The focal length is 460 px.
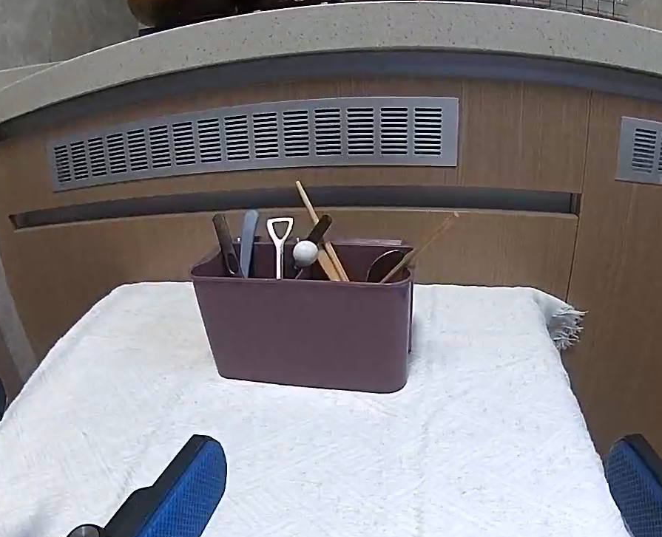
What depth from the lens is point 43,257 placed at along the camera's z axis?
665 mm

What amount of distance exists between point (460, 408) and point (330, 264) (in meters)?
0.164

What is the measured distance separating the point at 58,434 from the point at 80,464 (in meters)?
0.054

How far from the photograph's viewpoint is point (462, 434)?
0.314 m

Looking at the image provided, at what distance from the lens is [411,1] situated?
0.407 m

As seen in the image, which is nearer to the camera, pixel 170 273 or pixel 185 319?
pixel 185 319

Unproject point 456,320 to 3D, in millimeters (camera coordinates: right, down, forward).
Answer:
(132, 54, 464)

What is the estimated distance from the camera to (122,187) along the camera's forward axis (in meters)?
0.584

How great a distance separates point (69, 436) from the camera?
340mm

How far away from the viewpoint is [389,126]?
0.488 metres

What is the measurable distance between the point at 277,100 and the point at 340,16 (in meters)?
0.122

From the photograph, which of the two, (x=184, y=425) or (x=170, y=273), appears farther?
(x=170, y=273)

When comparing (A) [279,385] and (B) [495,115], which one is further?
(B) [495,115]

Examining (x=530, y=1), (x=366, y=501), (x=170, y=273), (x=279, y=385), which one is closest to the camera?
(x=366, y=501)

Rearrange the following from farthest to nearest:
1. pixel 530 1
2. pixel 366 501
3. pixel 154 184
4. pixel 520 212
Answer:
pixel 530 1
pixel 154 184
pixel 520 212
pixel 366 501

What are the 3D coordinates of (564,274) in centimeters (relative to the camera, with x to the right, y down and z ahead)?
(28.7, 0.4, 51.1)

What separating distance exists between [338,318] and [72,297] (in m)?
0.561

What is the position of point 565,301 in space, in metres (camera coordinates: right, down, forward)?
(0.297, 0.040, 0.524)

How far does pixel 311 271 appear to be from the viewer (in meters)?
0.402

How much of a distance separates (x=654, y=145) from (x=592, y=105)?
0.094 meters

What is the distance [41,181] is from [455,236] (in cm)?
62.3

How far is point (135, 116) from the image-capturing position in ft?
1.767

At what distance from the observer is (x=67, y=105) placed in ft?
1.803
